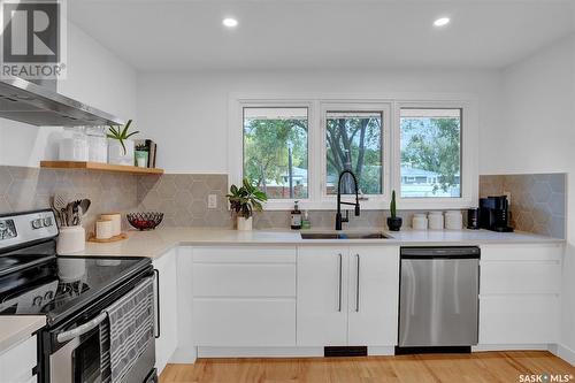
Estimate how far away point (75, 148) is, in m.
1.852
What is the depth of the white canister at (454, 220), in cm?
292.0
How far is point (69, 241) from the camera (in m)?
1.907
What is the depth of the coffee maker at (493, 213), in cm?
280.7
